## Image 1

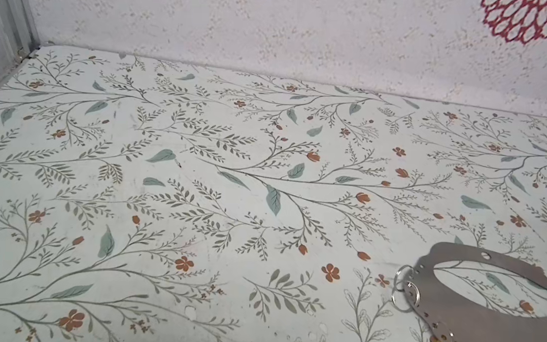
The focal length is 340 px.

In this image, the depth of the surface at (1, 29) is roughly 49 centimeters.
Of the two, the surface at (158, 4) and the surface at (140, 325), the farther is the surface at (158, 4).
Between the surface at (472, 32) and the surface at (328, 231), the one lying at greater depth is the surface at (472, 32).
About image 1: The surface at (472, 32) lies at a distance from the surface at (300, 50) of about 25 centimeters.
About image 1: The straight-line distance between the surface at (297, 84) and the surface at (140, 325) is 40 centimeters.
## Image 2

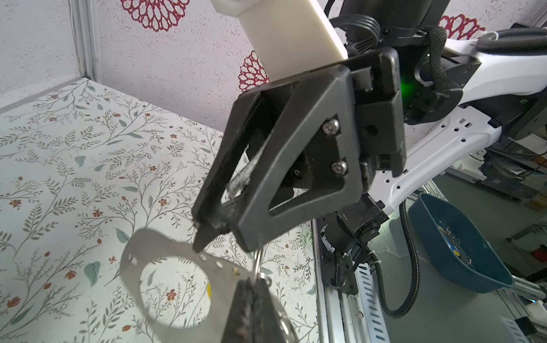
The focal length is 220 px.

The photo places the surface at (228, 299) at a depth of 35 centimeters.
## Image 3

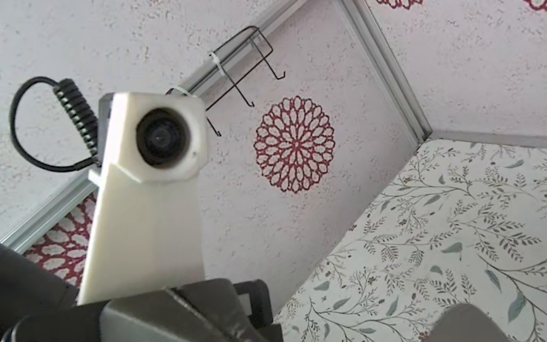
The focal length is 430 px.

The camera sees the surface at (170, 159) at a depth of 17 centimeters.
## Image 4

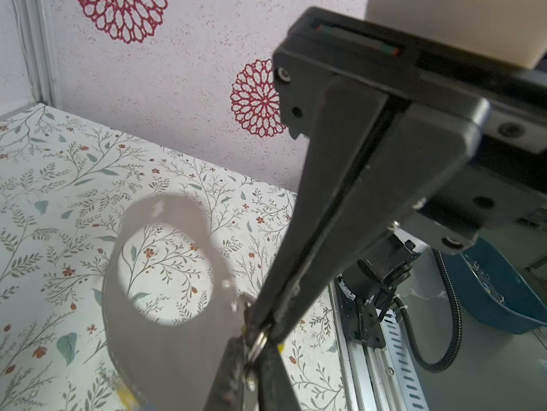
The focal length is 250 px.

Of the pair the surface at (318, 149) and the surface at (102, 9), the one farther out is the surface at (102, 9).
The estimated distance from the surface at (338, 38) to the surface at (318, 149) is 4 centimeters.
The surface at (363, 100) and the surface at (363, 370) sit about 42 centimeters from each other.
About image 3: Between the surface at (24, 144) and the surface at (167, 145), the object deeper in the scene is the surface at (24, 144).
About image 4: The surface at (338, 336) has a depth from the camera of 42 centimeters.
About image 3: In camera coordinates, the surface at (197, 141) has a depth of 18 centimeters.
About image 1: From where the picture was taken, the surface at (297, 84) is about 53 centimeters away.
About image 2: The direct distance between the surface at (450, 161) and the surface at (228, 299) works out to 41 centimeters.
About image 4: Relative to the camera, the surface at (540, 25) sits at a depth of 7 centimeters.
